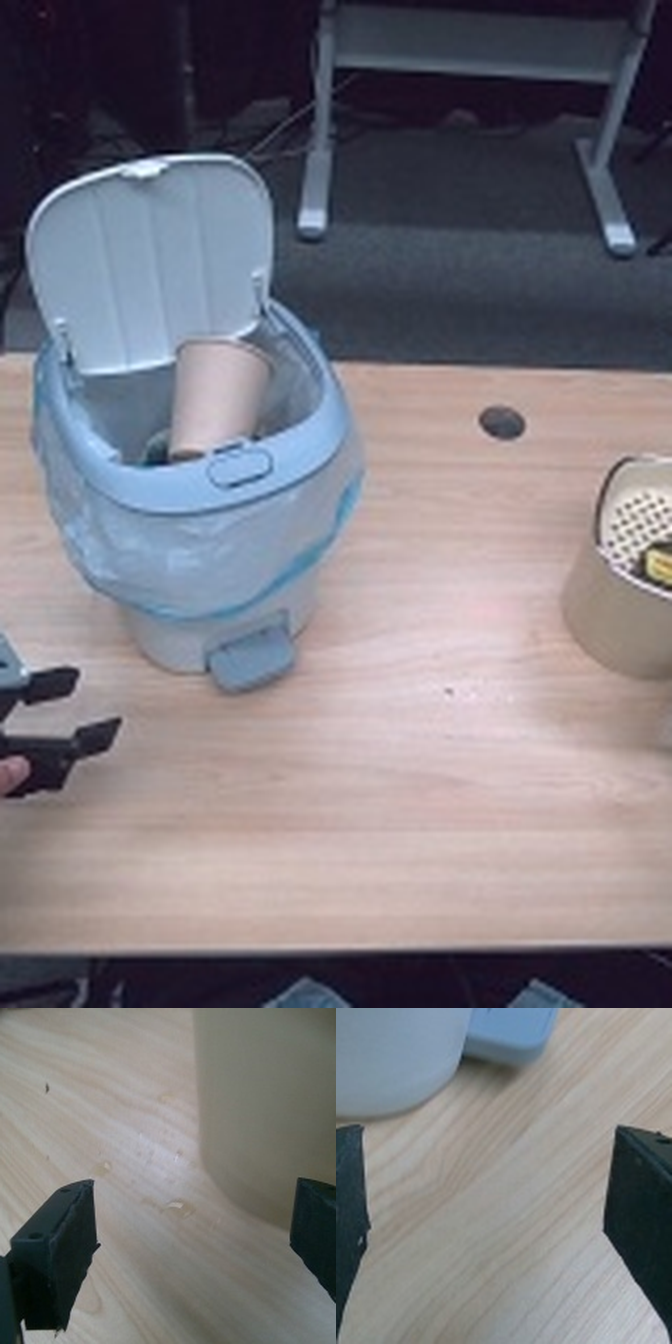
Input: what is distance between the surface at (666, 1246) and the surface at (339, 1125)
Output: 0.148 metres
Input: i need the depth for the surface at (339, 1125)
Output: 0.194 metres
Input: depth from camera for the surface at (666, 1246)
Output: 0.088 metres
